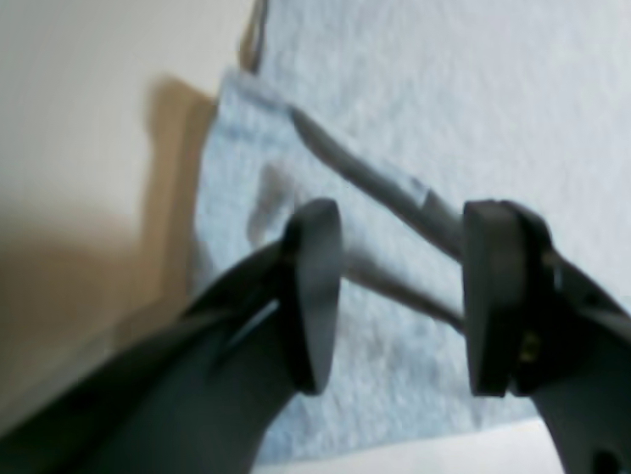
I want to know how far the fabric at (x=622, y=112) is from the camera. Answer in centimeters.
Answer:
It's 24.3 centimeters away.
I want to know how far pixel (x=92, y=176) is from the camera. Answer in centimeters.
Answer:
It's 19.4 centimeters away.
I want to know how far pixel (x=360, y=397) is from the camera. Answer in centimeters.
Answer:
It's 18.9 centimeters away.
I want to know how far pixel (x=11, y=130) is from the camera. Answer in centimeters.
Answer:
It's 19.4 centimeters away.
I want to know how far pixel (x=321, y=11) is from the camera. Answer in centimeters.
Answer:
It's 22.6 centimeters away.
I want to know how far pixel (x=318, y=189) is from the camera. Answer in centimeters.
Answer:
It's 20.6 centimeters away.
